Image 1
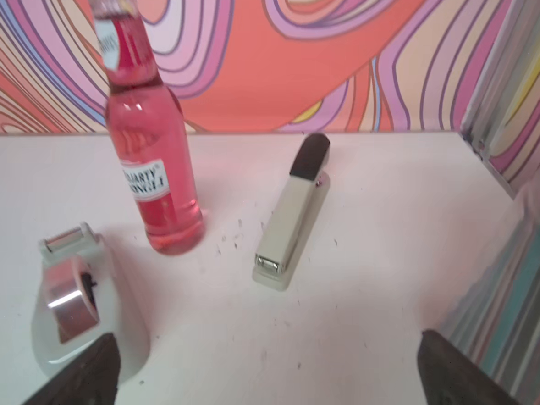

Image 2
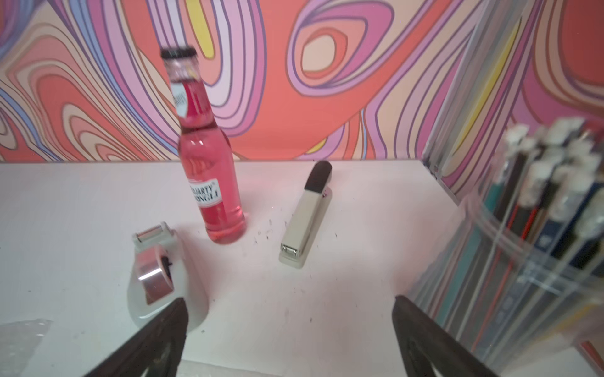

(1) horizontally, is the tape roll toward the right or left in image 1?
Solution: left
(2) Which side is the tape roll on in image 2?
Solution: left
